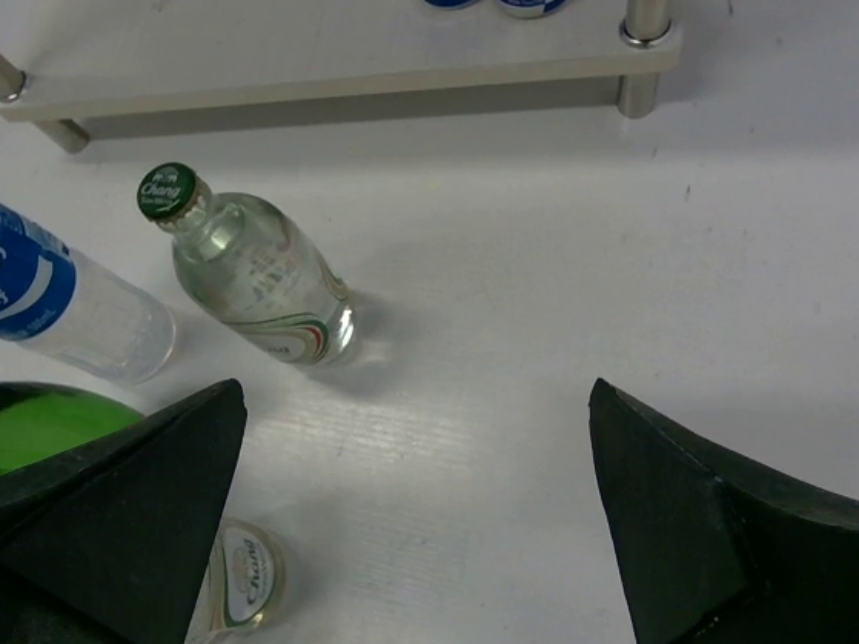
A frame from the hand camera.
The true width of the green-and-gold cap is 27 millimeters.
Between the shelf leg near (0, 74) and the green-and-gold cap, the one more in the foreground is the green-and-gold cap.
